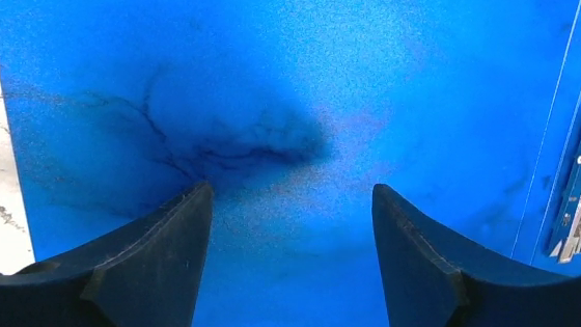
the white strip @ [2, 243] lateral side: left
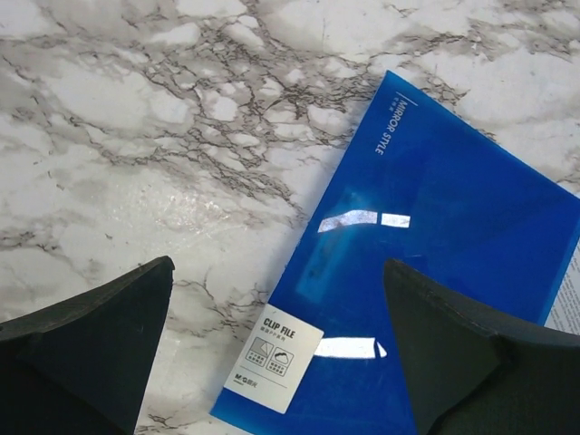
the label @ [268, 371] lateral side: left
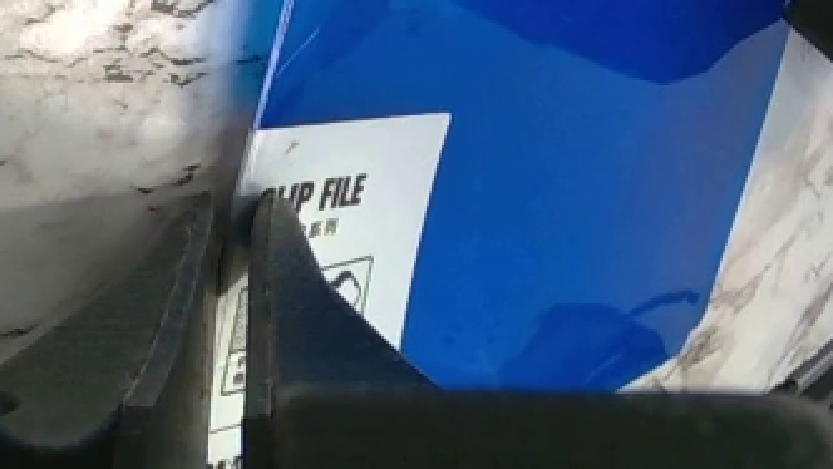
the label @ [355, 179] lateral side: right
